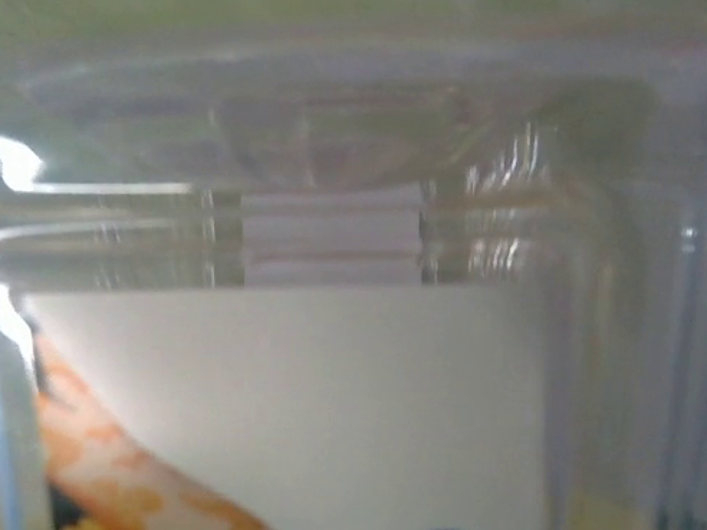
Along the camera's viewing axis, the point at [565, 98] is 0.082 m out.
The camera is separated from the point at [23, 194] by 0.082 m.
In the real scene, the point at [89, 295] and the point at [680, 460] are separated by 0.095 m, point to point.
Going straight from the point at [43, 332] to the point at [23, 194] covers 0.021 m.
As the crow flies, the point at [565, 98] to the point at [545, 208] is 0.016 m.
